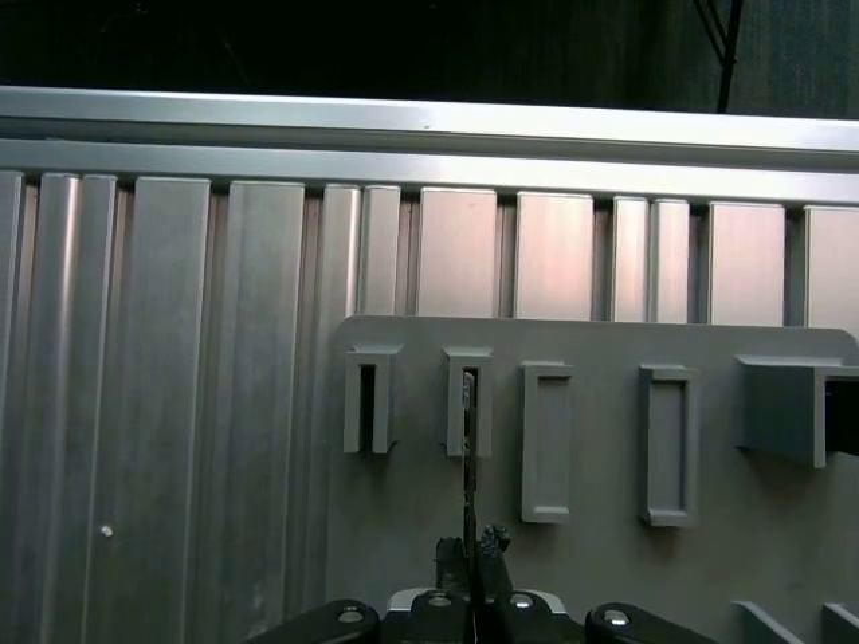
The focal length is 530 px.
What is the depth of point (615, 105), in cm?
105.2
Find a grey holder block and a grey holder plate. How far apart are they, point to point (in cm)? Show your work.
Grey holder block: pixel (669, 439), depth ≈ 19.9 cm
Grey holder plate: pixel (627, 493), depth ≈ 20.7 cm
Gap across the image ≈ 2.6 cm
Depth gap = 20.7 − 19.9 = 0.8 cm
Straight-line distance = √(gap across the image² + depth gap²) = √(2.6² + 0.8²) = 2.7 cm
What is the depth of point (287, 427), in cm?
21.5
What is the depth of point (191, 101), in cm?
22.1
